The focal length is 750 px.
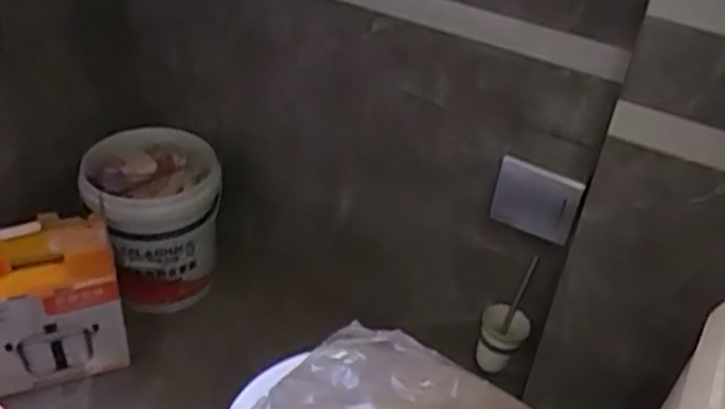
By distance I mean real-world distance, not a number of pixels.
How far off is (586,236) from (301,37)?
740 millimetres

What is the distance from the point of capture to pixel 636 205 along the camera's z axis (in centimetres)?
119.4

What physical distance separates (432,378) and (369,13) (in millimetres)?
753

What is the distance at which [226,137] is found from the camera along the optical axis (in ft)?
5.981

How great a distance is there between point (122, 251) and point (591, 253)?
3.531 ft

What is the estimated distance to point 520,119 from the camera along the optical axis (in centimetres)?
139.6

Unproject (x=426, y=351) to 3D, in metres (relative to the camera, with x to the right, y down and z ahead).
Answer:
(0.096, 0.223, 1.125)

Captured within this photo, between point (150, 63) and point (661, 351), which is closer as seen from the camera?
point (661, 351)

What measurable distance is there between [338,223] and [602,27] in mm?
841

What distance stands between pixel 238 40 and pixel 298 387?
90.3 cm

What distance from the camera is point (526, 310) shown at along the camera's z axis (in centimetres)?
163.9

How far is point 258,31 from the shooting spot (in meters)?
1.654

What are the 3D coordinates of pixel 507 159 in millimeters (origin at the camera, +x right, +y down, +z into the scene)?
(265, -83, 1360)

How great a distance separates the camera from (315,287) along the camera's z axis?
1900 mm

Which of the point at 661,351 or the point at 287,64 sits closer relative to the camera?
the point at 661,351

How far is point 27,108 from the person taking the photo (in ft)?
5.613

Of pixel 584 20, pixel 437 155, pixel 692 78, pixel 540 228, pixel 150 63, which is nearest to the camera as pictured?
pixel 692 78

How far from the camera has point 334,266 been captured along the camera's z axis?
73.95 inches

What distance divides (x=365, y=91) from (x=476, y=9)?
0.371 m

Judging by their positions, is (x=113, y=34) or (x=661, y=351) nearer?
(x=661, y=351)

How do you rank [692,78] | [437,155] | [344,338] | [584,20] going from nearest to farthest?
[692,78], [344,338], [584,20], [437,155]

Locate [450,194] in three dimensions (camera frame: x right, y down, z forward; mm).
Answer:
(192, -22, 1626)

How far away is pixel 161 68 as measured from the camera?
69.42 inches
